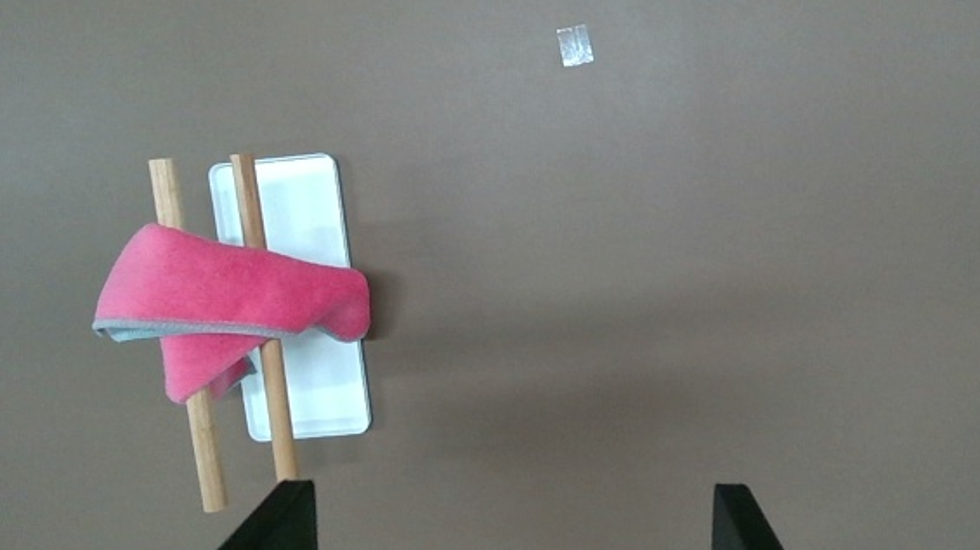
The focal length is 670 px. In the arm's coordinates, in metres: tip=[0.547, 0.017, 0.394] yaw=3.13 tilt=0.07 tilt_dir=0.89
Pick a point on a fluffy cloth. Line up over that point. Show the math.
Fluffy cloth: pixel (202, 295)
Going straight down, the gripper lands at: (568, 249)
Error right in the picture ≈ -0.232 m
Error up in the picture ≈ -0.007 m
Picture right, in the arm's axes = (cos(yaw), sin(yaw)) = (cos(3.13), sin(3.13)) = (-1.000, 0.012)
Picture up, in the arm's axes = (-sin(yaw), cos(yaw)) = (-0.012, -1.000)
Move = error right × picture right + error up × picture up = -0.232 × (-1.000, 0.012) + (-0.007) × (-0.012, -1.000) = (0.232, 0.004) m
New position = tip + move = (0.547, 0.017) + (0.232, 0.004) = (0.779, 0.021) m
Distance to move = √(0.232² + 0.004²) = 0.232 m
Lined up before the move (within 0.02 m)? 0.232 ≥ 0.02, so no
